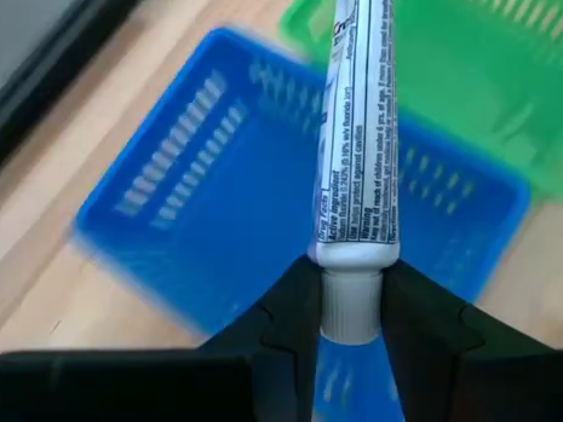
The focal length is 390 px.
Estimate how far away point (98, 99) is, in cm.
22.7
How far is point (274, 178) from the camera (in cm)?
20.3
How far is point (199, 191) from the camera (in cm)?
20.5
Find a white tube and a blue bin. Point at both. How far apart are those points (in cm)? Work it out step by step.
White tube: at (355, 247), depth ≈ 8.8 cm
Blue bin: at (196, 217), depth ≈ 20.3 cm
Difference across the image ≈ 7.0 cm
Depth difference = 20.3 − 8.8 = 11.5 cm
Total distance = √(difference across the image² + depth difference²) = √(7.0² + 11.5²) = 13.5 cm
